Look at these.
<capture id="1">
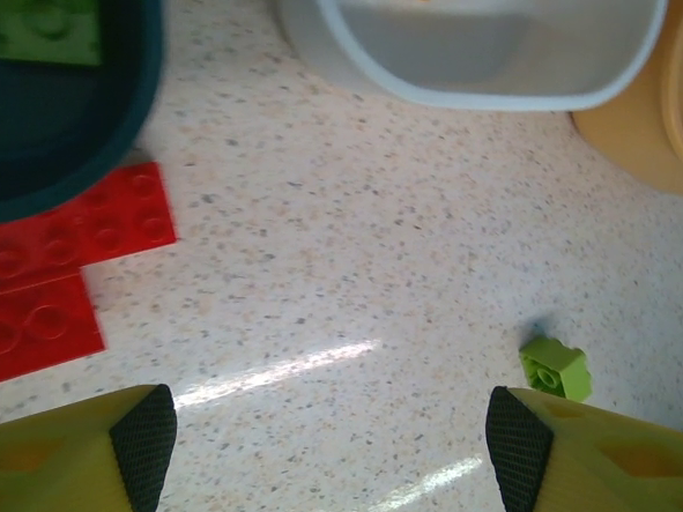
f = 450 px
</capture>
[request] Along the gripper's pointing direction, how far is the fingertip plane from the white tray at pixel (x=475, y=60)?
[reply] 18.2 centimeters
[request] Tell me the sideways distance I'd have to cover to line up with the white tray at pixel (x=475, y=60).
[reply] right by 7.3 centimeters
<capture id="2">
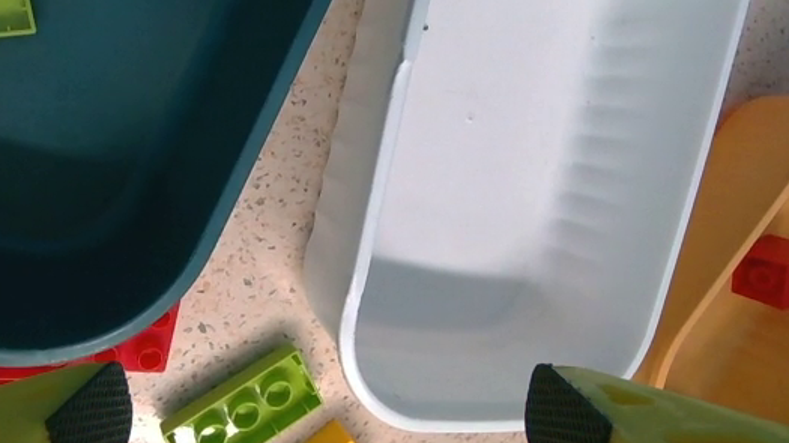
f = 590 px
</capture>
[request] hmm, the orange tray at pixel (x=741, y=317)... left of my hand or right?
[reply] right
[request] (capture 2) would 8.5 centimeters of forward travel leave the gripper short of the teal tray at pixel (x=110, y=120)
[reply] yes
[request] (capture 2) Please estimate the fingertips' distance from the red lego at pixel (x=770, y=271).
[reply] 39.3 centimeters
